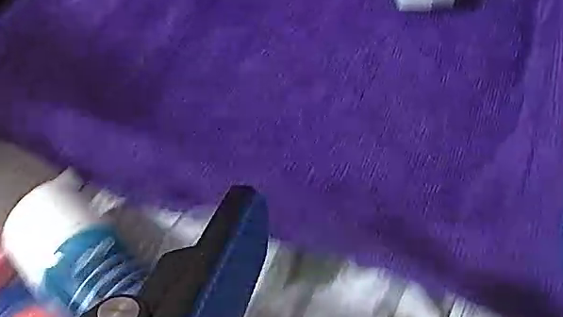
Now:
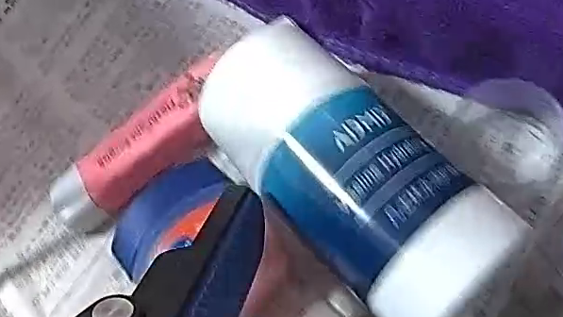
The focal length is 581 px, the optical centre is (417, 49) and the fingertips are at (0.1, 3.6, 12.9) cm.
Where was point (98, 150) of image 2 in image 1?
out of view
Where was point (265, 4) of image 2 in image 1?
[59, 158]
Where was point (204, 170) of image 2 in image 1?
[18, 289]
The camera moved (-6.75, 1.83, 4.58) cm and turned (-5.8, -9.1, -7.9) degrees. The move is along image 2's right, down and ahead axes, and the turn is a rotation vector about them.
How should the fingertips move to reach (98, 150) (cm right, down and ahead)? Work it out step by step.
In image 1: out of view, so can't triangulate
Depth ≈ 14.3 cm
Right of the camera ≈ -8.9 cm
Down from the camera ≈ 2.8 cm
From the fingertips = (right, down, depth) - fingertips = (-8.9, 2.8, 14.3) - (0.1, 3.6, 12.9) = (-9.0, -0.8, 1.4) cm
Would the fingertips close on that exact spot? no
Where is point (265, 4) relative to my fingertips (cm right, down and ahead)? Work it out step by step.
In image 1: (59, 158)
Lens distortion: too large to triangulate
Depth ≈ 16.5 cm
Right of the camera = (x - centre x) × depth / focal length = (265 - 417) × 16.5 / 581 = -4.3 cm
Down from the camera = (y - centre y) × depth / focal length = (4 - 49) × 16.5 / 581 = -1.3 cm
From the fingertips = (right, down, depth) - fingertips = (-4.3, -1.3, 16.5) - (0.1, 3.6, 12.9) = (-4.4, -4.9, 3.6) cm
Would the fingertips close on that exact spot? no
